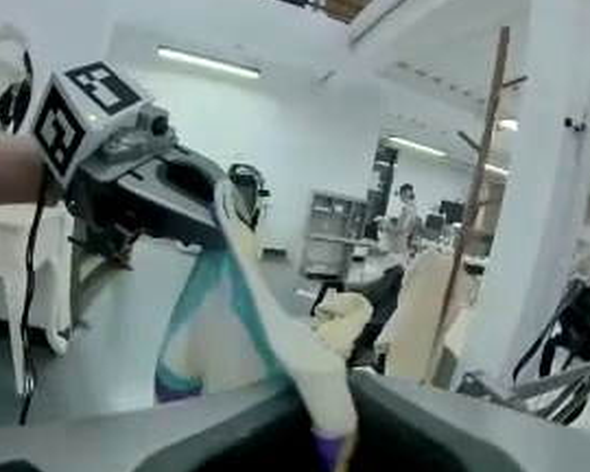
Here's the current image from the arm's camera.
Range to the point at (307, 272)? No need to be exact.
479 cm
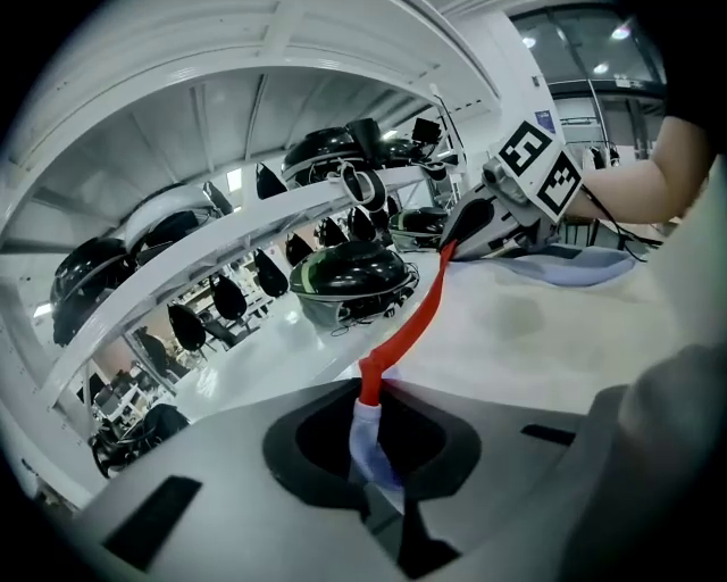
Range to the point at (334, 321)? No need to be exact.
55 cm
